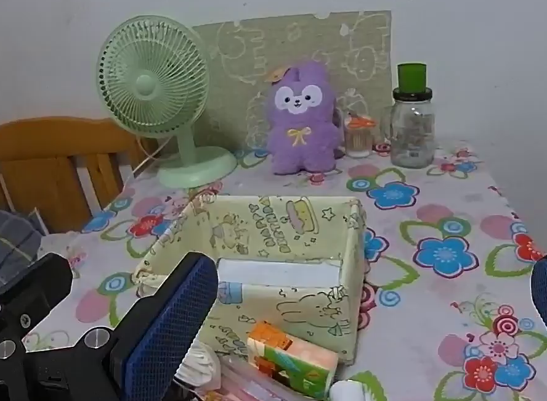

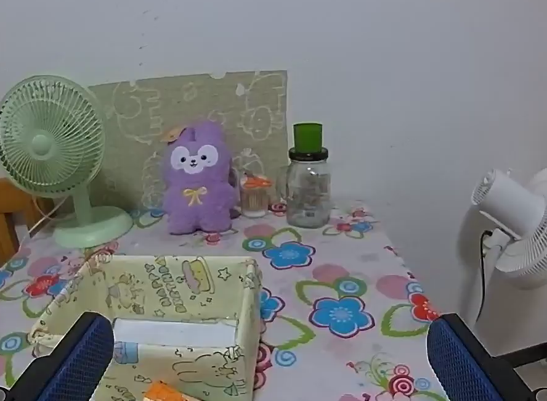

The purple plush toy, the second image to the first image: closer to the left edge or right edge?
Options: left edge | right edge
right edge
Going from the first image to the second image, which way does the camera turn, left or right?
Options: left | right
right
